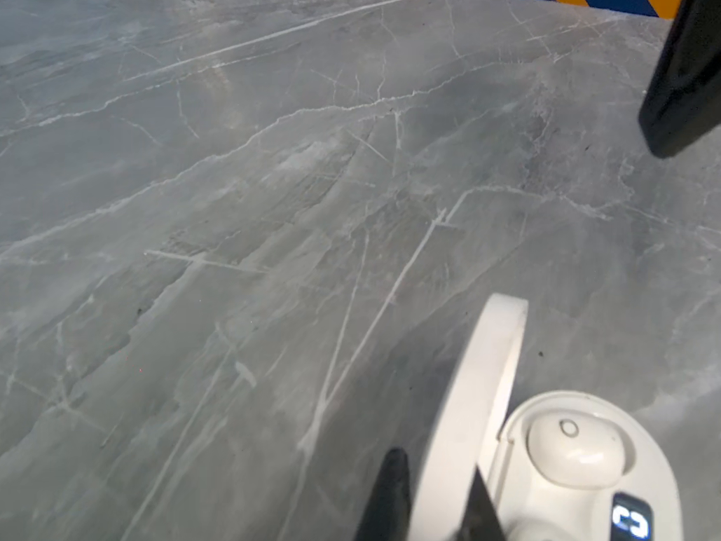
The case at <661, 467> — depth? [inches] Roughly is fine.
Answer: 4 in
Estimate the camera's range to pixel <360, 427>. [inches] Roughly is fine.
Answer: 6 in
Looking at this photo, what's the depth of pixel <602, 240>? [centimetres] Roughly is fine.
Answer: 17 cm
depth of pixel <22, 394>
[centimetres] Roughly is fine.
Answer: 17 cm
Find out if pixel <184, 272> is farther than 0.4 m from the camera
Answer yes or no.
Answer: no
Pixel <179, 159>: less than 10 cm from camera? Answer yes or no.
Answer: no
